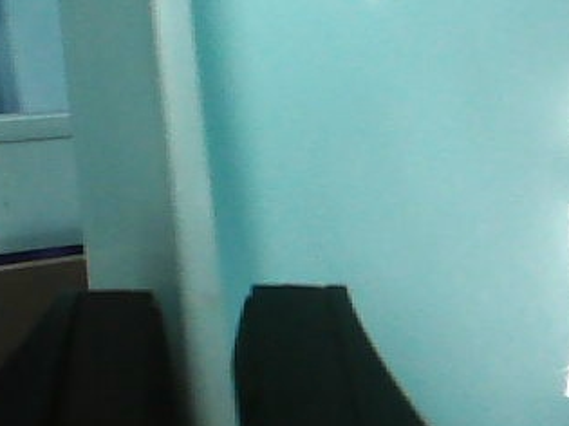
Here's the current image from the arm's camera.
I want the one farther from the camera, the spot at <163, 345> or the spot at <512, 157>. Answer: spot at <512, 157>
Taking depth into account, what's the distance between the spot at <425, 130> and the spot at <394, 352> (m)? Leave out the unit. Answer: 0.052
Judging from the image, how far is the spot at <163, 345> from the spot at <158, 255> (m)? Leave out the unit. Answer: 0.011
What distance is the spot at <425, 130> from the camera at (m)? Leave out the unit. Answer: 0.217
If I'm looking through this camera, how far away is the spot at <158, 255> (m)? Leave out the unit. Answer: 0.112
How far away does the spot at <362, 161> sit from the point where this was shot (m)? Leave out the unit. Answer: 0.207
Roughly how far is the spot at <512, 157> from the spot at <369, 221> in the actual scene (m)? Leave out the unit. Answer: 0.046
